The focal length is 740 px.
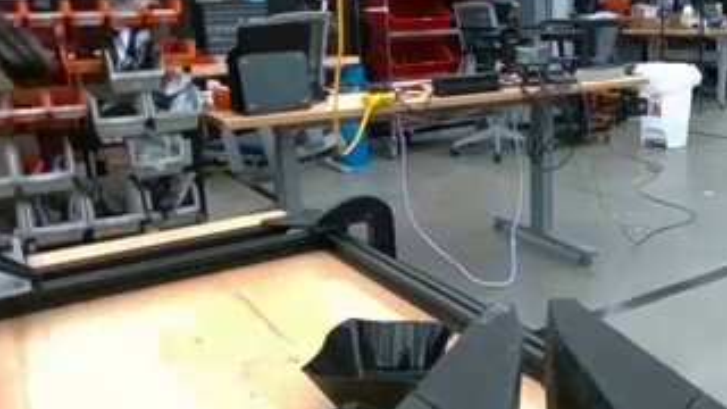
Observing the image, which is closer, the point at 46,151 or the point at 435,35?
the point at 46,151

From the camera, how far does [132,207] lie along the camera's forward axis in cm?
231.5

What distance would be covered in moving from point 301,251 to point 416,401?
2.380 feet

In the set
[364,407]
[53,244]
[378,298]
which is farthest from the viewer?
[53,244]

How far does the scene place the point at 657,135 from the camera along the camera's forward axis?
14.667 feet

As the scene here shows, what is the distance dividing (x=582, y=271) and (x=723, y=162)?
80.29 inches

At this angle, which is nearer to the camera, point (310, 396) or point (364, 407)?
point (364, 407)

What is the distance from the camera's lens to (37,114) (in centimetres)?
220.2

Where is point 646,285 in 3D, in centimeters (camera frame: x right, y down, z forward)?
(106.9, 30.5, 265.5)

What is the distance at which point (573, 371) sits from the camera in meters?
0.083

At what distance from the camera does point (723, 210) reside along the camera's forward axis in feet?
11.101

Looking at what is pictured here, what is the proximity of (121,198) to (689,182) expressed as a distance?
9.806 feet

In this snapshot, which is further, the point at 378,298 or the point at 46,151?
the point at 46,151

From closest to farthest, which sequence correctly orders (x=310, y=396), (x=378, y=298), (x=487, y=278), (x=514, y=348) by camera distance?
1. (x=514, y=348)
2. (x=310, y=396)
3. (x=378, y=298)
4. (x=487, y=278)

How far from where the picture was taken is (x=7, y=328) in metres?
0.663

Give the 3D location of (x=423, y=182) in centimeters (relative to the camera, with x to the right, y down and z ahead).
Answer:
(36.5, -12.5, 427.6)

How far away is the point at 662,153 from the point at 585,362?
487.8 centimetres

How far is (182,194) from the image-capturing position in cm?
233.4

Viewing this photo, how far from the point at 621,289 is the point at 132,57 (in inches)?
71.87

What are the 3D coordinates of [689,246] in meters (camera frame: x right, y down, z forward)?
(1.387, 0.180, 2.967)

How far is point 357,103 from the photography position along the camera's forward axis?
2.461 metres

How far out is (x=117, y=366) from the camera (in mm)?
573

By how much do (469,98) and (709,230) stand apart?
138.1 cm
